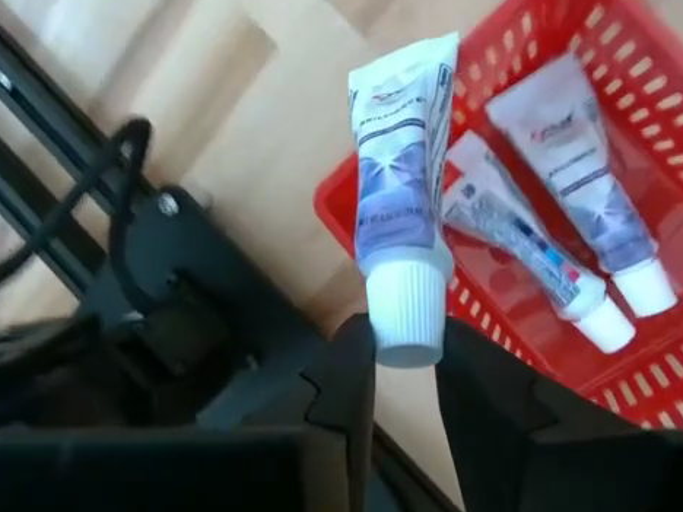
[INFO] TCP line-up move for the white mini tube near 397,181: left by 2 millimeters, then up by 35 millimeters
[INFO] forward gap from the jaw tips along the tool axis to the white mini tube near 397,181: 11 millimeters
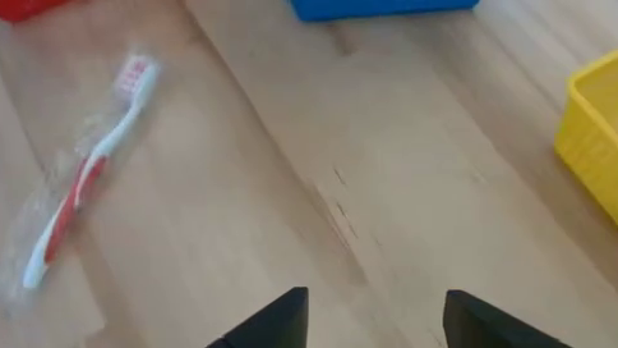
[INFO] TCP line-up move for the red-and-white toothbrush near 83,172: left by 172 millimeters, then up by 1 millimeter
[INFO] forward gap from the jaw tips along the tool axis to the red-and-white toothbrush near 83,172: 152 millimeters
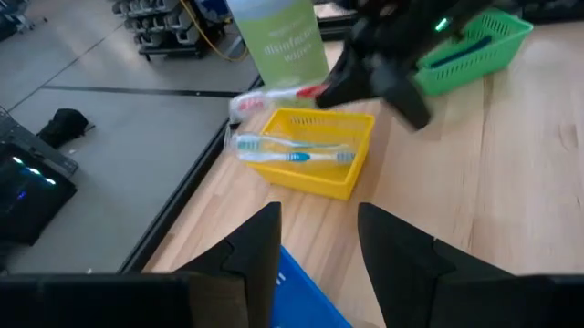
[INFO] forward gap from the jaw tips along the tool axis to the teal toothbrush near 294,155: 280 millimeters
